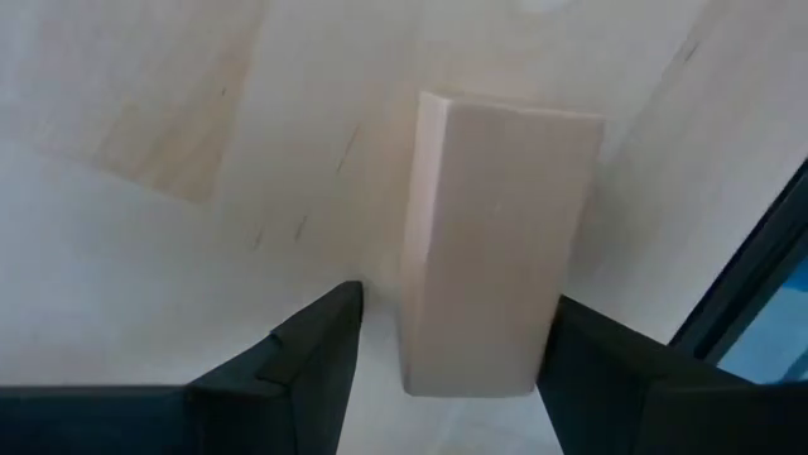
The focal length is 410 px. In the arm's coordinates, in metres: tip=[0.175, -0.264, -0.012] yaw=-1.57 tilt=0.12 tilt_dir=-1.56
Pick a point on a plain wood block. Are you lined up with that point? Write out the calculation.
Plain wood block: at (499, 240)
Where the gripper would land: (444, 302)
Gap right in the picture: about 0.005 m
Gap up in the picture: about 0.027 m
Picture right, in the arm's axes = (cos(yaw), sin(yaw)) = (cos(-1.57), sin(-1.57)) = (0.001, -1.000)
Picture up, in the arm's axes = (-sin(yaw), cos(yaw)) = (1.000, 0.001)
Move = gap right * picture right + gap up * picture up = 0.005 * (0.001, -1.000) + 0.027 * (1.000, 0.001) = (0.027, -0.005) m
New position = tip + move = (0.175, -0.264) + (0.027, -0.005) = (0.202, -0.269) m
Distance to move = sqrt(0.027^2 + (-0.005)^2) = 0.027 m
Lined up (within 0.02 m)? 0.027 >= 0.02, so no
